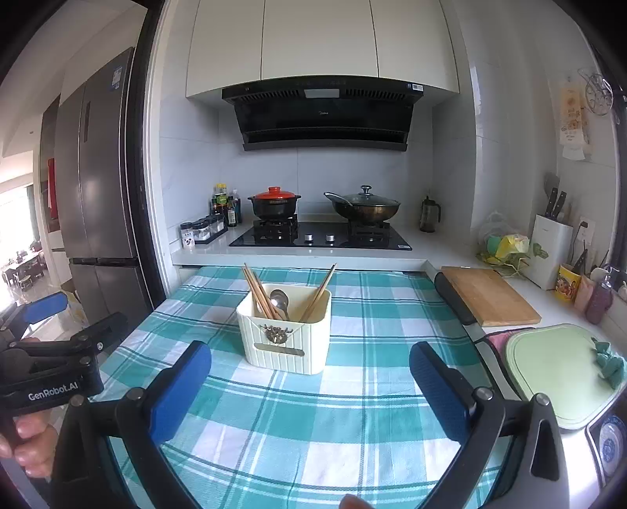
The metal spoon at (x=280, y=299) lies at a distance from the teal checked tablecloth at (x=298, y=427) of about 25.5 cm.
Comparing the wooden board at (x=489, y=293) with the cream ribbed utensil holder at (x=285, y=336), the nearer to the camera is the cream ribbed utensil holder.
Measured point to point, the red-lidded pot at (x=275, y=204) and the wooden board at (x=489, y=293) are 90.5 cm apart.
From the look of it, the red-lidded pot at (x=275, y=204) is 104.4 cm from the camera.
The distance of the lidded wok at (x=364, y=206) from the cream ribbed utensil holder at (x=285, y=336) is about 71.1 cm.
In this image, the depth of the spot at pixel (x=259, y=108) is roughly 97.6 cm.
Along the camera's viewing axis, the teal checked tablecloth at (x=298, y=427) is 32.2 cm out.
The camera's distance to the lidded wok at (x=364, y=206) comes out to 94.1 cm.
